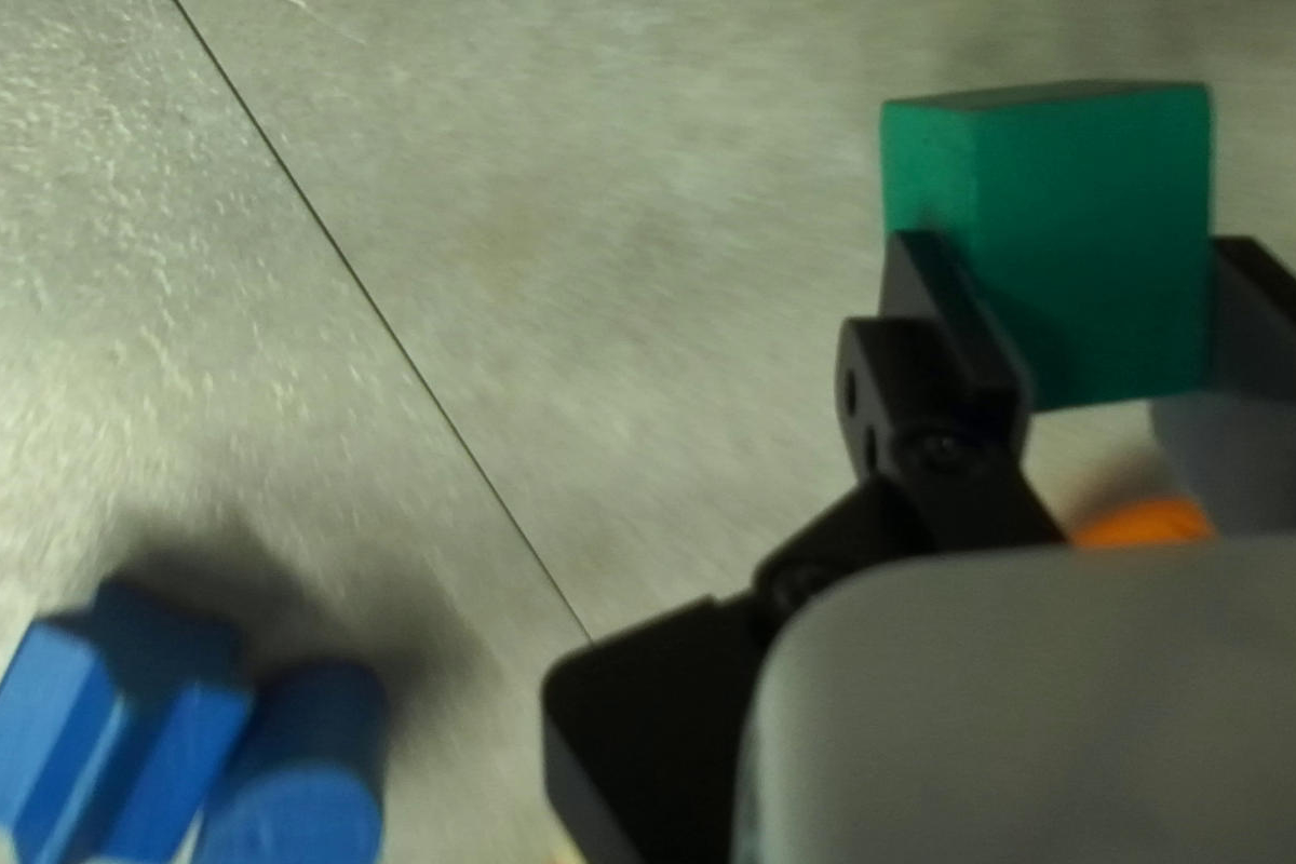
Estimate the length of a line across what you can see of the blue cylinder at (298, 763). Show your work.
Actual span ≈ 2.8 cm
Edges: (230, 760), (384, 767)
Span in the image = √((384 − 230)² + (767 − 760)²) = 154 px
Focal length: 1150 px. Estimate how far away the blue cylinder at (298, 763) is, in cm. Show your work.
Depth = focal length × actual span ÷ span in the image = 1150 × 2.8 ÷ 154 = 20.9 cm
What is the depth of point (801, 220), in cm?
23.4
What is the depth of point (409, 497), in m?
0.234
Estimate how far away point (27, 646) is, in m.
0.203
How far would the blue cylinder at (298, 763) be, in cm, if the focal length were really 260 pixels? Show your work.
Depth = focal length × actual span ÷ span in the image = 260 × 2.8 ÷ 154 = 4.7 cm
